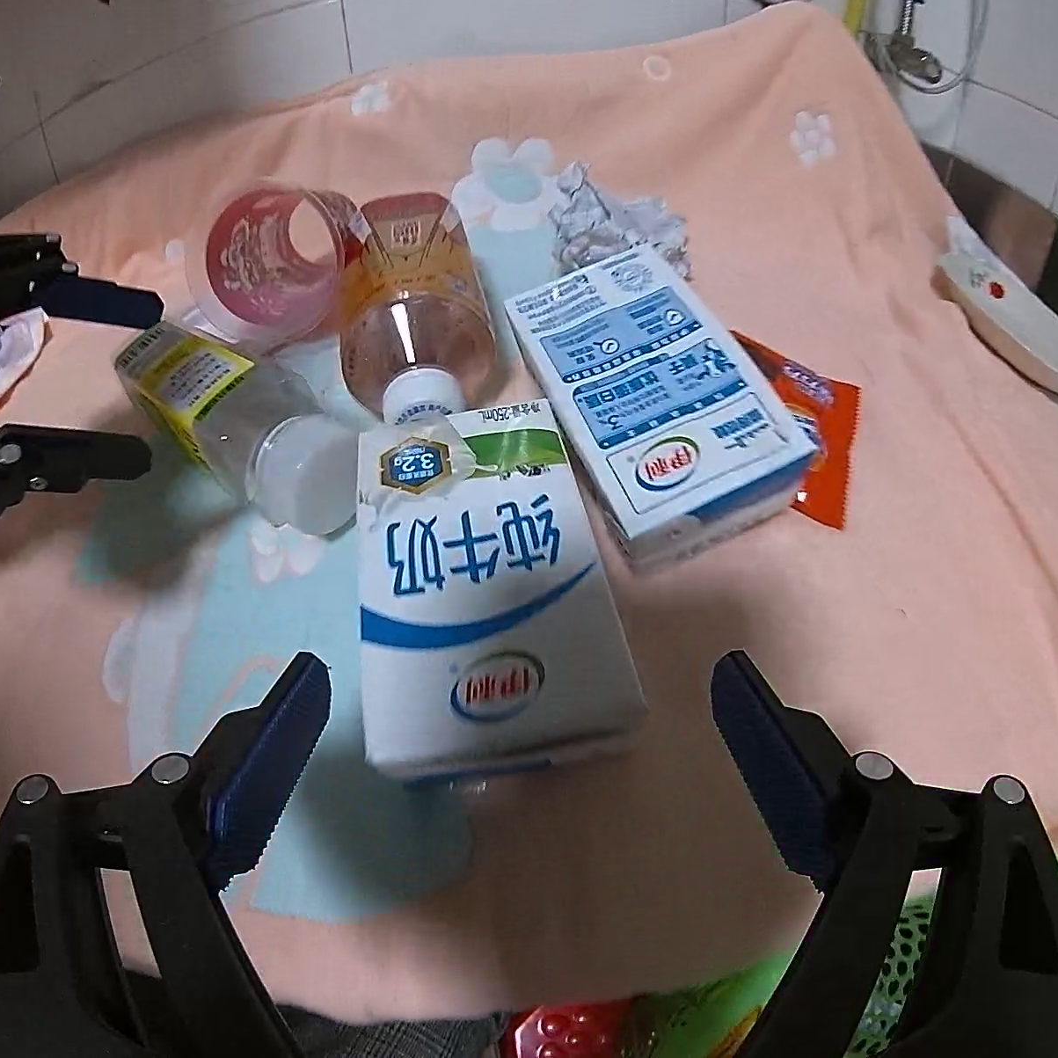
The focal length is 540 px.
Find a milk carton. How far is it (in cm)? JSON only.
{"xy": [496, 659], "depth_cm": 11.9}
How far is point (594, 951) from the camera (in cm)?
10.6
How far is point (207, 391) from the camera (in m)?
0.176
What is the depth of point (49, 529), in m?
0.206
